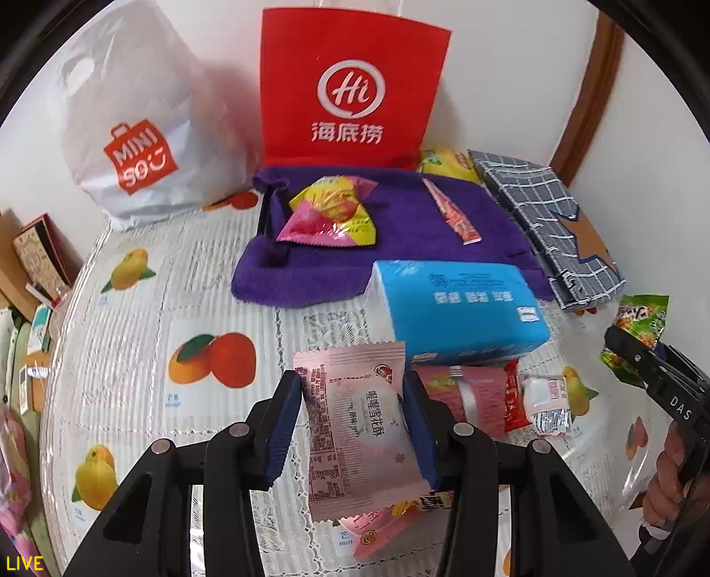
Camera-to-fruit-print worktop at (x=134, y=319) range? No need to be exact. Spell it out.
twenty-two centimetres
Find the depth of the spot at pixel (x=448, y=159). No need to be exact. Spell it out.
forty centimetres
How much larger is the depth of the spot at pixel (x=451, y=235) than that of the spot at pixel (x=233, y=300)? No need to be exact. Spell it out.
nine centimetres
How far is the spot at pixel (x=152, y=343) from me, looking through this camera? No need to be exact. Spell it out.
twenty-one centimetres
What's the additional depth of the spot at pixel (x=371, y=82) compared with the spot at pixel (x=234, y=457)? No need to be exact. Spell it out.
nineteen centimetres
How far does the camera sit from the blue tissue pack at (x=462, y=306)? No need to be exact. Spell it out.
twenty centimetres
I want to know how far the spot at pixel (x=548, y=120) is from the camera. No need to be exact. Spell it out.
thirty-nine centimetres
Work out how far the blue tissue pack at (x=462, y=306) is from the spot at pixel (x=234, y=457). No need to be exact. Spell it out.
eighteen centimetres
